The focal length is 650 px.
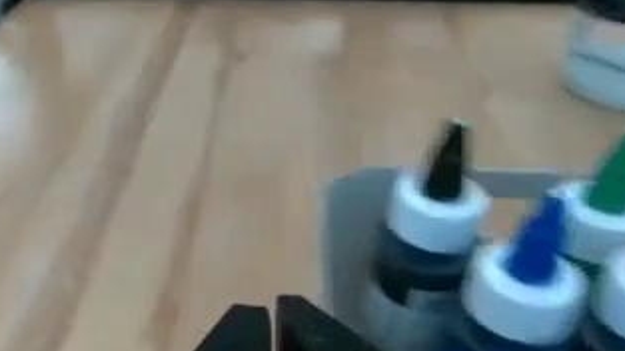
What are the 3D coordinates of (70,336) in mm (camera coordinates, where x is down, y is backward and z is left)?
(72, -275, 108)

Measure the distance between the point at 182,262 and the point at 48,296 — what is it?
2.68 inches

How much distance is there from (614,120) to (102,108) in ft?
1.161

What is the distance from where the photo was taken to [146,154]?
405 mm

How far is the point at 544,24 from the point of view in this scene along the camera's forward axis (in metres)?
0.626

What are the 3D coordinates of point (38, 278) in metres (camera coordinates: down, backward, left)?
(0.051, -0.304, 0.136)

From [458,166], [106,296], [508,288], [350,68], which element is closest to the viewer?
[508,288]

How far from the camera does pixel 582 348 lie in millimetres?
195

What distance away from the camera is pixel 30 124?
428mm

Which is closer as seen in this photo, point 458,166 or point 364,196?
point 458,166

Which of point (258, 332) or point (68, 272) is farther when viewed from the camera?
point (68, 272)

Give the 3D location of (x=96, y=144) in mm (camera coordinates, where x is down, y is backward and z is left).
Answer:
(-21, -413, 142)

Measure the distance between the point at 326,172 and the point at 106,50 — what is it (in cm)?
25.0

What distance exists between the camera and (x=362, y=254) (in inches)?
9.97

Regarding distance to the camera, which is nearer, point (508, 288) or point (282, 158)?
point (508, 288)

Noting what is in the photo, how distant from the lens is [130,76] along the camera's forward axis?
499 millimetres

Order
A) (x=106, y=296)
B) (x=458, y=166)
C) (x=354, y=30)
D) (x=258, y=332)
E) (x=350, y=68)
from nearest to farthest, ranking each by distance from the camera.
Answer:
(x=258, y=332), (x=458, y=166), (x=106, y=296), (x=350, y=68), (x=354, y=30)

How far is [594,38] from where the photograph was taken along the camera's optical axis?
0.553m

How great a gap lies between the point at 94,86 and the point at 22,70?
2.81 inches

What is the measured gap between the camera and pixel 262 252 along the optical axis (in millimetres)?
335

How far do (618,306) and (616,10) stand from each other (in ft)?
0.998

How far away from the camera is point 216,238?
0.341m

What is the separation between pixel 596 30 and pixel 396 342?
16.66 inches
